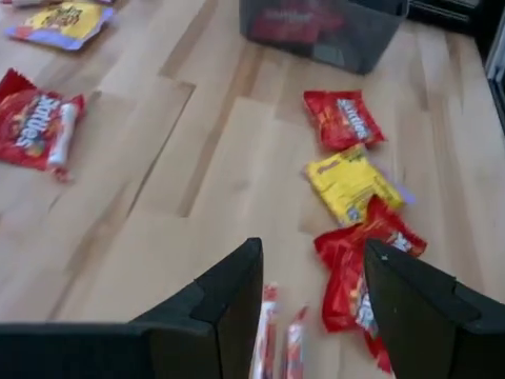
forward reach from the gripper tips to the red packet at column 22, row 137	17 centimetres
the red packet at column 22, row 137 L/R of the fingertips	left
